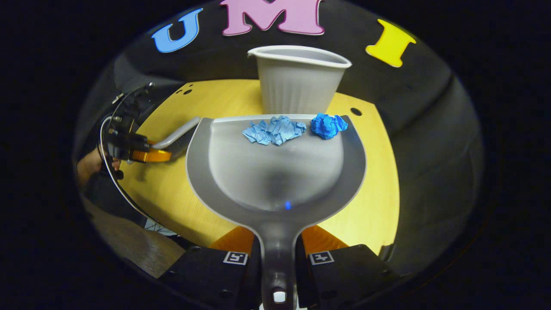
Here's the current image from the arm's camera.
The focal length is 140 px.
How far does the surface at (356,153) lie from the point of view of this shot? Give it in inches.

Approximately 6.3 in.

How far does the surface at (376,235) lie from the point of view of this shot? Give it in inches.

Approximately 7.0 in.

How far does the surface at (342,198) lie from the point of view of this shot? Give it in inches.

Approximately 5.2 in.

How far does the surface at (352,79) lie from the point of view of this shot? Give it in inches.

Approximately 12.0 in.

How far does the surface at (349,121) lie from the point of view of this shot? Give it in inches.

Approximately 6.8 in.

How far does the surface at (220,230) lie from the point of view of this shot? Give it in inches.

Approximately 7.5 in.

